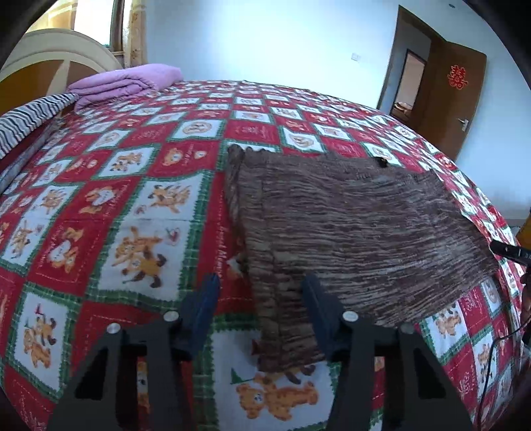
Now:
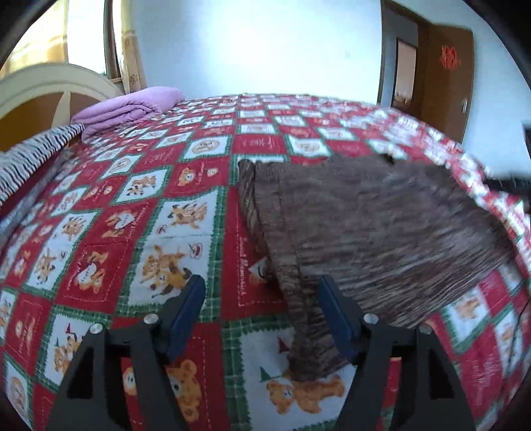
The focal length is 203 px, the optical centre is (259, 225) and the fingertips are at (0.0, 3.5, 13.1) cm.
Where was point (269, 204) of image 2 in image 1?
[251, 189]
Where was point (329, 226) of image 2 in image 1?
[312, 219]
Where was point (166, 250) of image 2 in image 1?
[142, 233]
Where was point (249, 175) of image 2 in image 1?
[237, 162]
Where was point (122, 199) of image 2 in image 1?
[105, 174]
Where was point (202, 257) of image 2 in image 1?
[179, 243]
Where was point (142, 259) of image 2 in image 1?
[117, 240]
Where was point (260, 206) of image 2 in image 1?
[241, 189]
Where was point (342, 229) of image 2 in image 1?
[324, 222]
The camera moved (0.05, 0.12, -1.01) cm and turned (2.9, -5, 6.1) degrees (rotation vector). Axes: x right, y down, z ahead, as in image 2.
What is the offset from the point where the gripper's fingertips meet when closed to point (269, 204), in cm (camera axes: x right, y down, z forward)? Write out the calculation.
Match in image 1: (251, 189)
Lens distortion: small
Corrected for the turn = (251, 189) rotated by (-2.9, 5, -6.1) degrees = (265, 200)
Parallax in x = 265 - 269 = -4 px, too small to triangulate
Depth ~ 18.8 cm
Right of the camera = (x - centre x) * depth / focal length = (269 - 259) * 18.8 / 203 = 0.9 cm
Down from the camera = (y - centre y) * depth / focal length = (204 - 225) * 18.8 / 203 = -1.9 cm
Offset = (right, down, depth) - fingertips = (0.9, -1.9, 18.8) - (0.0, 3.5, 13.1) = (0.9, -5.4, 5.7) cm
Would the fingertips close on that exact spot? no
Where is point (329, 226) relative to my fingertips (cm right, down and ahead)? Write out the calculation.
Match in image 1: (312, 219)
Lens distortion: small
Corrected for the turn = (312, 219) rotated by (-2.9, 5, -6.1) degrees = (331, 223)
Parallax in y = 223 - 226 = -3 px, too small to triangulate
Depth ~ 16.5 cm
Right of the camera ~ 6.0 cm
Down from the camera ~ 0.1 cm
Offset = (right, down, depth) - fingertips = (6.0, 0.1, 16.5) - (0.0, 3.5, 13.1) = (6.0, -3.4, 3.4) cm
Would the fingertips close on that exact spot? no
